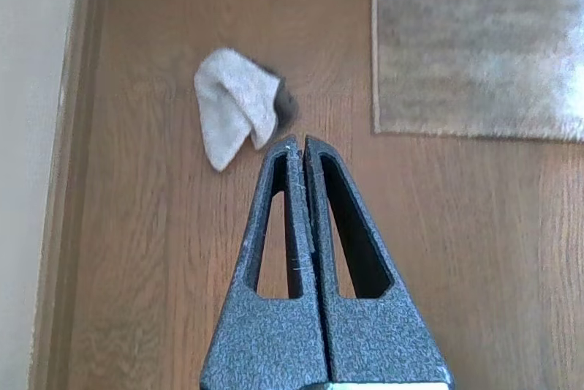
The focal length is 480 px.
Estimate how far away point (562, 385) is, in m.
0.62
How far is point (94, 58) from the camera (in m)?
0.68
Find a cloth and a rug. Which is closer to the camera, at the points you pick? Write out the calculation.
Cloth: pixel (234, 87), depth: about 61.2 cm
Rug: pixel (550, 8), depth: about 68.9 cm
Compare the depths: 61.2 < 68.9
Answer: cloth
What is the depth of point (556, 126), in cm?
66.3
